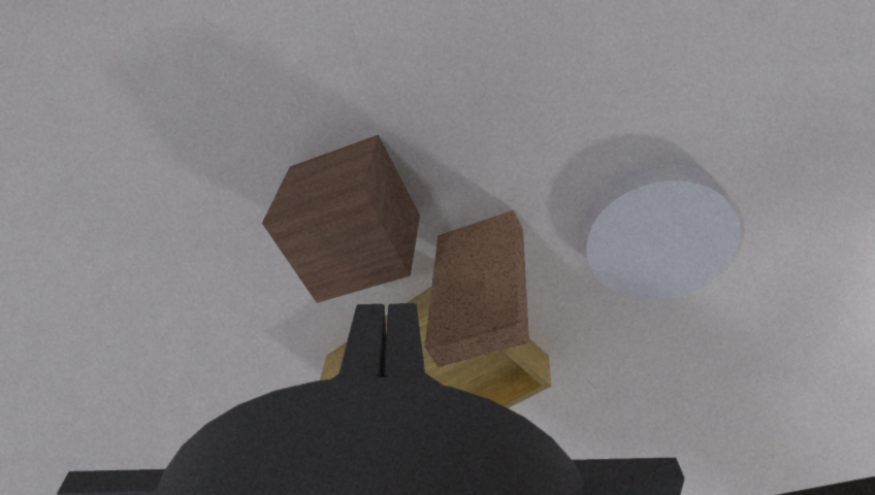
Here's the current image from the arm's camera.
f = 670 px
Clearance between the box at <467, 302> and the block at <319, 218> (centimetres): 1.0 centimeters
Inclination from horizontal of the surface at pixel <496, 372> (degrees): 0°
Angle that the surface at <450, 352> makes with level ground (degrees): 0°
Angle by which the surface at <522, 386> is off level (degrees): 90°
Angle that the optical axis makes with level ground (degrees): 53°
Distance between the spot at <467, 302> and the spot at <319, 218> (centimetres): 5.2 centimeters
